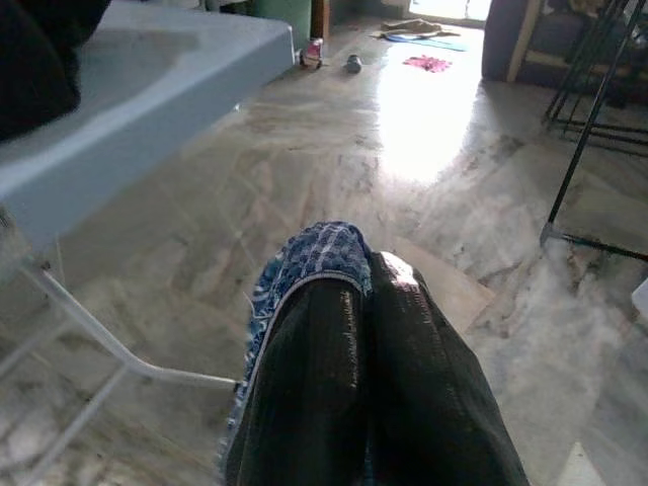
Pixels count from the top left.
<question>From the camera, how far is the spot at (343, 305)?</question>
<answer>2.7in</answer>
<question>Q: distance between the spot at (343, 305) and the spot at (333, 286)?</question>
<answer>0.2in</answer>
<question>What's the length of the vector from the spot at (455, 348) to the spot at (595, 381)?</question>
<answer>39.0in</answer>
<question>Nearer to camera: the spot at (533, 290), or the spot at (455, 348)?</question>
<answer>The spot at (455, 348)</answer>
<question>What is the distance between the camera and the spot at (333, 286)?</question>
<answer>2.8in</answer>
